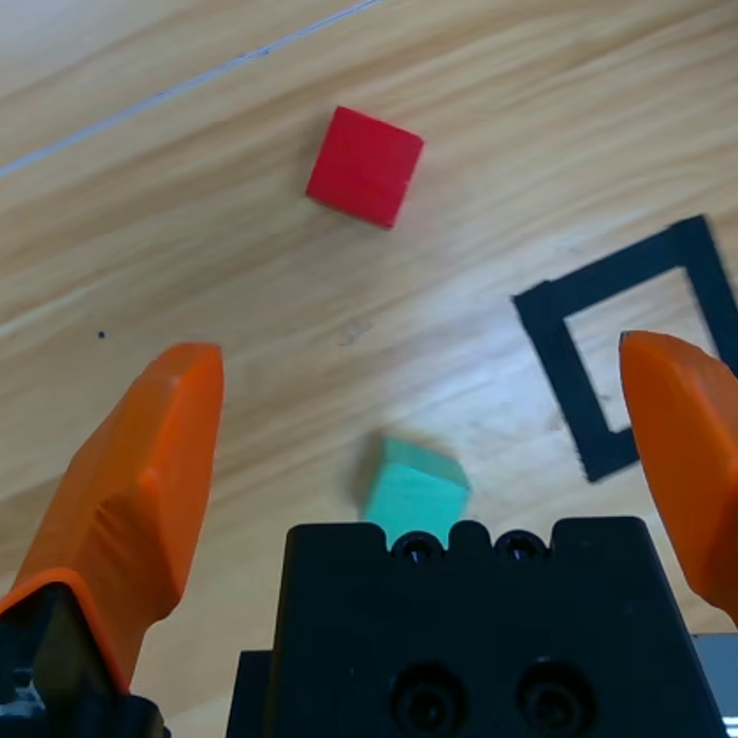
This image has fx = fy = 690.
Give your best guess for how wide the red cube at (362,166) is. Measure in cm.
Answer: The real-world width of the red cube at (362,166) is close to 4.1cm.
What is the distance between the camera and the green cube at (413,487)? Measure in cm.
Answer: The green cube at (413,487) is at a depth of 30.2cm.
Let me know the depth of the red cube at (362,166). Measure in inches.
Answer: Looking through the camera, the red cube at (362,166) is about 11.3in away.
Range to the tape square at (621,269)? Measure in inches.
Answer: The camera sees the tape square at (621,269) at a depth of 13.2in.
